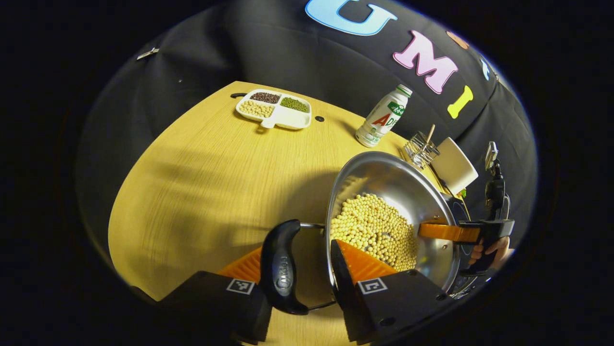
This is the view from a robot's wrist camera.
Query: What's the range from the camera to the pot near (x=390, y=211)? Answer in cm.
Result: about 22.8 centimeters
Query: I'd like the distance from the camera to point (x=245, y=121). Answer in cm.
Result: about 24.9 centimeters
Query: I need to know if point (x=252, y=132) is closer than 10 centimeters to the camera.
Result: no
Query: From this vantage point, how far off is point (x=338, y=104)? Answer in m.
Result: about 0.522 meters
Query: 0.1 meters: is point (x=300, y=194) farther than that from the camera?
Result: yes
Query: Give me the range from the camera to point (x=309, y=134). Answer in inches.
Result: about 11.6 inches
